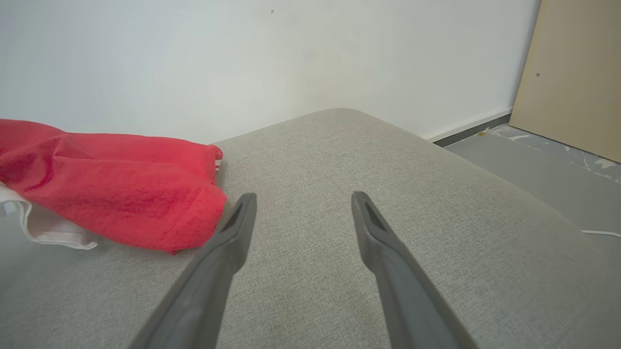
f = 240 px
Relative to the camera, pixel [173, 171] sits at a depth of 0.225 meters.
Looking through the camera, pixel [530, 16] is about 0.750 meters away.
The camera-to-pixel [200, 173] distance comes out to 0.254 meters.
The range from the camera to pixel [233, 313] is 0.178 meters.
